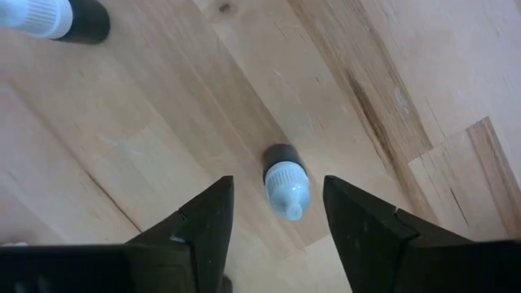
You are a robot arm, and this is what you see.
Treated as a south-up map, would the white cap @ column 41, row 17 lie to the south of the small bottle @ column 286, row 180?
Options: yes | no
yes
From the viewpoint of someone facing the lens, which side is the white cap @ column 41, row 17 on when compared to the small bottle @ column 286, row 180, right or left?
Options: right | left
right
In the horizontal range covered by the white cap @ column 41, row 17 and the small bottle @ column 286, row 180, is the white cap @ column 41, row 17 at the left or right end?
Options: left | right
left
